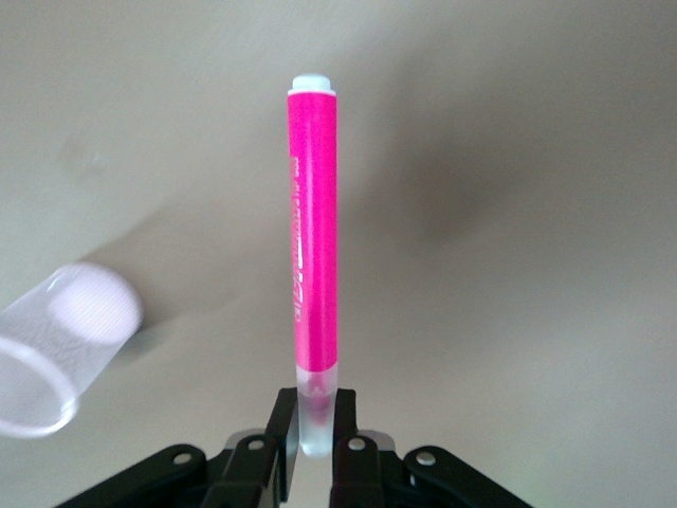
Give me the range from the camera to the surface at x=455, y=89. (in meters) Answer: 0.242
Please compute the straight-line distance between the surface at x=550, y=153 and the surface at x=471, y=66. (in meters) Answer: 0.076
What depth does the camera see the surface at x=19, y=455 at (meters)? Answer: 0.481
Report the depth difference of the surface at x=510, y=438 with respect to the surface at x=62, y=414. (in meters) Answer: 0.087
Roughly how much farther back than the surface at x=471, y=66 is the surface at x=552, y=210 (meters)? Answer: 0.039
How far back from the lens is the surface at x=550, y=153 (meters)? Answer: 0.257
